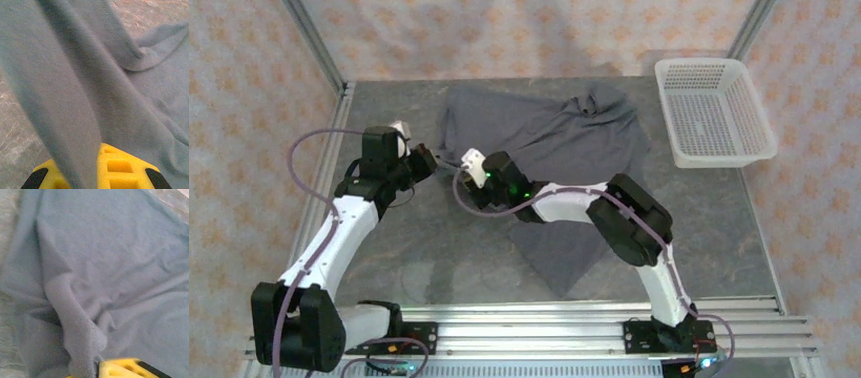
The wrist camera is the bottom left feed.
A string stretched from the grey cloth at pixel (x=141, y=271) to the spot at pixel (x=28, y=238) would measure 0.192 m.
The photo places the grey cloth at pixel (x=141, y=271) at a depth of 0.372 m.
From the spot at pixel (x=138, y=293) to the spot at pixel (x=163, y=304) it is 0.052 m.
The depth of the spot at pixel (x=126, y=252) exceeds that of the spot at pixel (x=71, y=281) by 0.078 m.
